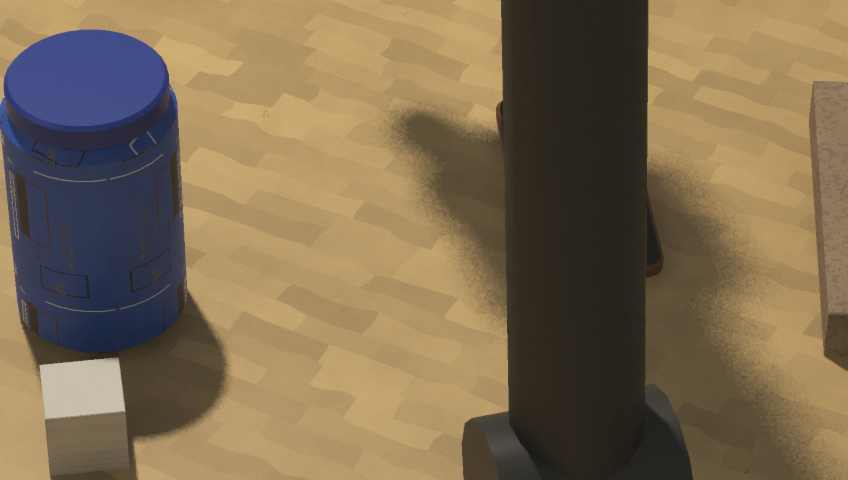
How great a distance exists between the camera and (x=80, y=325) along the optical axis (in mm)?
1654

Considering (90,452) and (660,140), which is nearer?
(90,452)

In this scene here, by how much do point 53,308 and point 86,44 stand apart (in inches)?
5.29

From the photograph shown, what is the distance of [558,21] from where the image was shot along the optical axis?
1.282 m

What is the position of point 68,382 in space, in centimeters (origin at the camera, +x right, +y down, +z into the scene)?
(-17.2, 6.9, 160.1)

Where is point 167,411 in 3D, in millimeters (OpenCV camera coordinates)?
(-127, 85, 1642)

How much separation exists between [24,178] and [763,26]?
0.484 meters

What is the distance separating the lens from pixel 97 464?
5.270ft

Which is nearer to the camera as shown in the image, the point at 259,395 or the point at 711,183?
the point at 259,395

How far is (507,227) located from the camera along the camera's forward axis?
136.0 centimetres

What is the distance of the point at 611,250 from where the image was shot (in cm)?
134.3

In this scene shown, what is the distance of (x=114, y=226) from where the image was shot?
5.291 feet

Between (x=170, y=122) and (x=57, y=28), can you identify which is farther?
(x=57, y=28)

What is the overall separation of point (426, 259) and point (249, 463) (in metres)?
0.174

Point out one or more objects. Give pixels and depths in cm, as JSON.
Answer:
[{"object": "jar", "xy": [94, 190], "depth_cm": 159.5}]

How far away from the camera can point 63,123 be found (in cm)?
157.7

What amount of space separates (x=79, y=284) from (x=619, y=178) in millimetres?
399

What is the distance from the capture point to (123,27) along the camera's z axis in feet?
6.159
